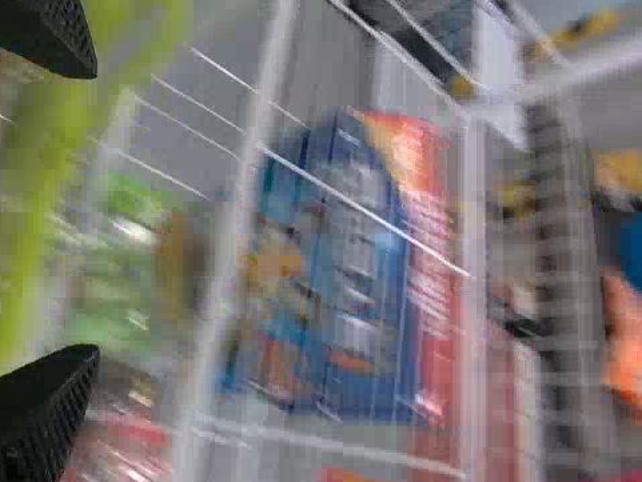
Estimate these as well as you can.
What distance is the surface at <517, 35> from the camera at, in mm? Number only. 1997
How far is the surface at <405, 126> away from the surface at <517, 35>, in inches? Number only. 70.5
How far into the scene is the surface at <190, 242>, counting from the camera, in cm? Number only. 51.3
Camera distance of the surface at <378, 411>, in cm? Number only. 42.6
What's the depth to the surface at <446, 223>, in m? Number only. 0.488
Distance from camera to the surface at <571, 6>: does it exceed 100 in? nope
